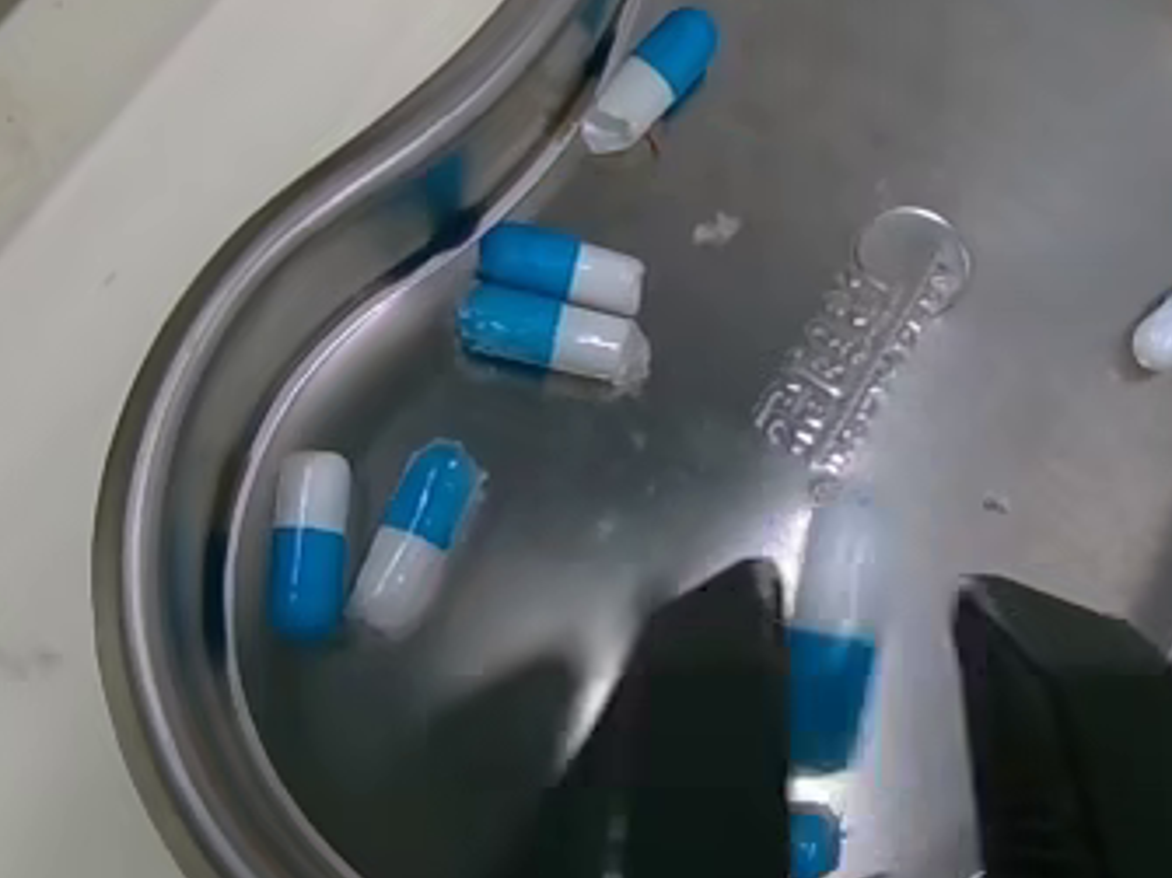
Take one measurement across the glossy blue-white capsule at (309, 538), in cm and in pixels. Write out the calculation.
Real size ≈ 1.9 cm
Edges: (303, 637), (316, 452)
Size in the image = √((316 − 303)² + (637 − 452)²) = 185 px
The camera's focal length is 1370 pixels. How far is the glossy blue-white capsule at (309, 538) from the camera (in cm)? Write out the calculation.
Depth = focal length × real size ÷ size in the image = 1370 × 1.9 ÷ 185 = 14.1 cm
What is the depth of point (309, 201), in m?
0.13
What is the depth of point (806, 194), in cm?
16.7
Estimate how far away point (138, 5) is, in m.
0.15
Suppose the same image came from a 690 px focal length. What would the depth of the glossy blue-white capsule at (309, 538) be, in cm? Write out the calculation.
Depth = focal length × real size ÷ size in the image = 690 × 1.9 ÷ 185 = 7.1 cm
